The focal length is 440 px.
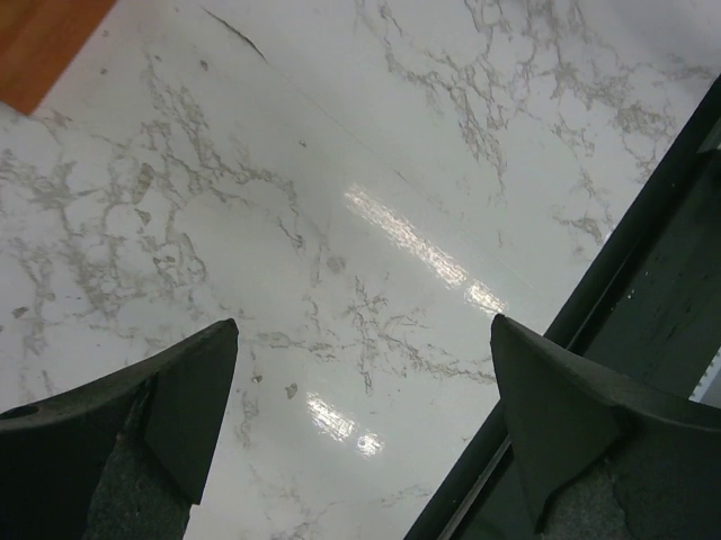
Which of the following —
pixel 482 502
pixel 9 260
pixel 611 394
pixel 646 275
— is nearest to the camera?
pixel 611 394

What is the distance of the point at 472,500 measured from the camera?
348 millimetres

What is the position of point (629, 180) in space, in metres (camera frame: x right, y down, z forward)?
(0.219, -0.076, 0.367)

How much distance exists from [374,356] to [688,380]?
287mm

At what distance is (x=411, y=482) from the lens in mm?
333

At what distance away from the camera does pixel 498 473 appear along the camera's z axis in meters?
0.350

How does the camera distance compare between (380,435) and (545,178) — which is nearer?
(380,435)

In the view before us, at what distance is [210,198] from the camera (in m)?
0.289

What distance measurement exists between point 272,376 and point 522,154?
0.250 meters

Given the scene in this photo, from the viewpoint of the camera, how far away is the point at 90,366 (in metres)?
0.276

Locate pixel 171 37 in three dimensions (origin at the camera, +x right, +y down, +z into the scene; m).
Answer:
(-0.124, -0.149, 0.279)

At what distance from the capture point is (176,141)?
0.926 ft

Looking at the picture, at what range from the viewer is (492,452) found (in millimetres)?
350

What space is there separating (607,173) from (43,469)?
401 mm

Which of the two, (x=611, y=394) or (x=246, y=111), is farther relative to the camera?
(x=246, y=111)

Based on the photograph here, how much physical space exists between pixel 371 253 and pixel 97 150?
0.187 meters

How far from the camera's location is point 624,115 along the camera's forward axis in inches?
14.28

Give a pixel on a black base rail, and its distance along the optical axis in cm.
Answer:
(631, 293), 37.0 cm
